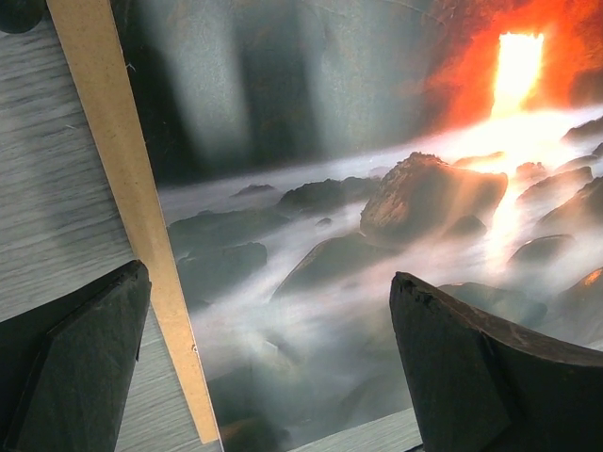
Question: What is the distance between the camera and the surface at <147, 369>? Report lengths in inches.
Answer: From the viewpoint of this photo, the surface at <147, 369> is 7.4 inches away.

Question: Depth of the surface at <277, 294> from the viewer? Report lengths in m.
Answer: The distance between the lens and the surface at <277, 294> is 0.186 metres.

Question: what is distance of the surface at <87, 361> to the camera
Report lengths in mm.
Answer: The surface at <87, 361> appears at a camera distance of 95 millimetres.

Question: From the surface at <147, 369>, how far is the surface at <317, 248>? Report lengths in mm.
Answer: The distance separating the surface at <147, 369> and the surface at <317, 248> is roughly 99 millimetres.

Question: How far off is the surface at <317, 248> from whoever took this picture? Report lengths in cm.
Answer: Measured from the camera, the surface at <317, 248> is 18.1 centimetres away.

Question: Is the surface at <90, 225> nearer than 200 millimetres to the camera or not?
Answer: Yes.

